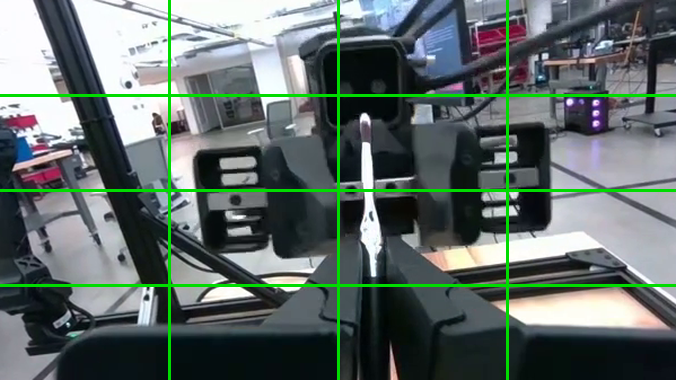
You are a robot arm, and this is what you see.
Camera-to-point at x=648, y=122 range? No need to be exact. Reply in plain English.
The distance from the camera to the point at x=648, y=122 is 3.8 metres.
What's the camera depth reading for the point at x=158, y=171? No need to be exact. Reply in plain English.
From the lens, the point at x=158, y=171 is about 3.1 metres away.
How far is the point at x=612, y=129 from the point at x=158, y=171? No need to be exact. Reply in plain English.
The distance from the point at x=612, y=129 to the point at x=158, y=171 is 4.9 metres.
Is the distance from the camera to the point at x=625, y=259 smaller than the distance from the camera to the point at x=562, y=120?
yep
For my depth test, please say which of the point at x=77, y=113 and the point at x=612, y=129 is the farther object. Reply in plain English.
Looking at the point at x=77, y=113 and the point at x=612, y=129, the one further back is the point at x=612, y=129.
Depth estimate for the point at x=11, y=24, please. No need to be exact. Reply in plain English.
From where the picture was taken, the point at x=11, y=24 is about 4.4 metres away.
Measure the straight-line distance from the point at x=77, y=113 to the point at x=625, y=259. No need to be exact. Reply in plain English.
The point at x=77, y=113 and the point at x=625, y=259 are 2.5 metres apart.
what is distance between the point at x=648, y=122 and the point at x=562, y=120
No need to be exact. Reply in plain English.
The point at x=648, y=122 and the point at x=562, y=120 sit about 0.9 metres from each other.
